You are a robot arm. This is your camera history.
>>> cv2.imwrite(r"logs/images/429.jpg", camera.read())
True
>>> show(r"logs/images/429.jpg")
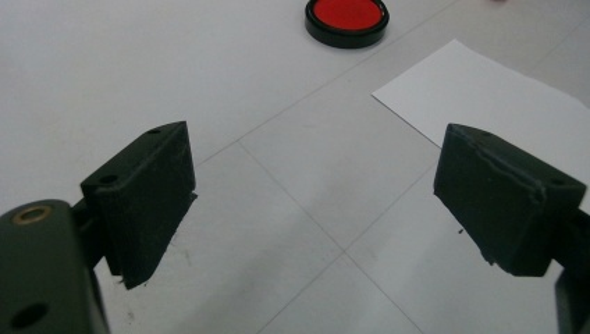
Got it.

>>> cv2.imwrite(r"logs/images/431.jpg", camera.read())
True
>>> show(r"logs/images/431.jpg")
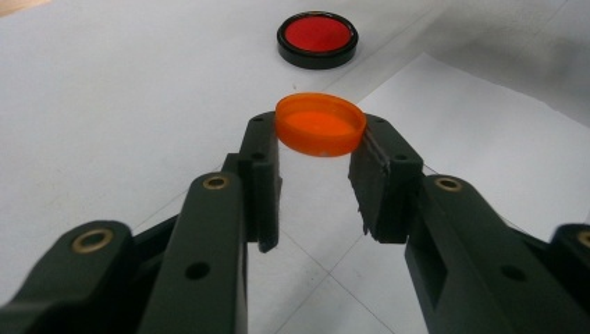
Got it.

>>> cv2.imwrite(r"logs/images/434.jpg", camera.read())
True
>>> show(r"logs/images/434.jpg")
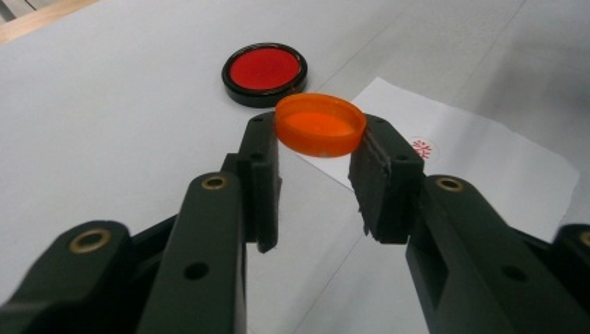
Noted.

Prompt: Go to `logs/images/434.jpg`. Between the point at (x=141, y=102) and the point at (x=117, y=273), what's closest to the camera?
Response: the point at (x=117, y=273)

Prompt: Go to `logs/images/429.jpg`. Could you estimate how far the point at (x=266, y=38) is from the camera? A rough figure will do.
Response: 245 millimetres

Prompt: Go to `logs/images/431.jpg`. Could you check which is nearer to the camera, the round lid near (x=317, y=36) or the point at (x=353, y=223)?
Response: the point at (x=353, y=223)

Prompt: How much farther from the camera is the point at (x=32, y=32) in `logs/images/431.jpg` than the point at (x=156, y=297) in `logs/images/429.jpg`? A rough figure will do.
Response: 138 millimetres

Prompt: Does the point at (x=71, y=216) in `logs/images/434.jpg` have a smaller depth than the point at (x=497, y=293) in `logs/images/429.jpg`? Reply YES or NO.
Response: NO

